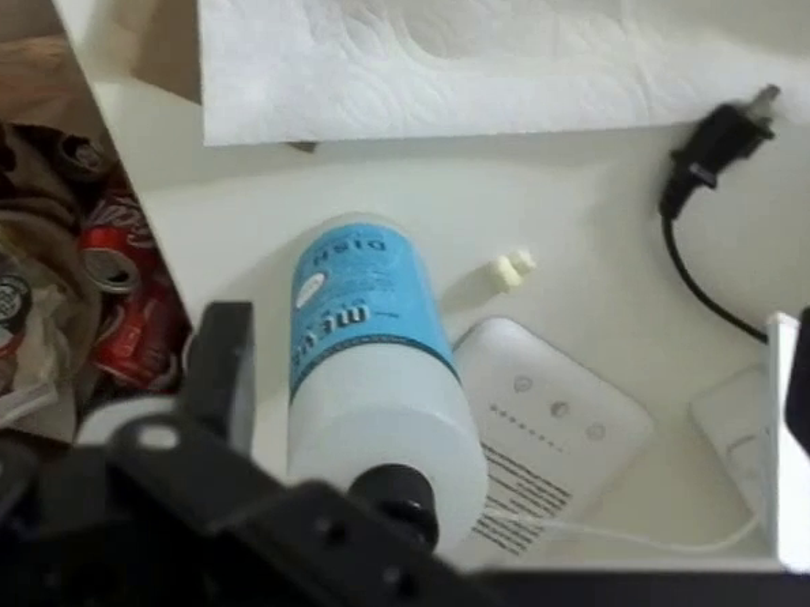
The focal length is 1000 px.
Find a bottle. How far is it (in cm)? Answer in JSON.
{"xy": [380, 421], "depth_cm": 29.9}
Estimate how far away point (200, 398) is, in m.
0.127
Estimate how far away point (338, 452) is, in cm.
30.0
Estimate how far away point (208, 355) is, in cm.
13.6
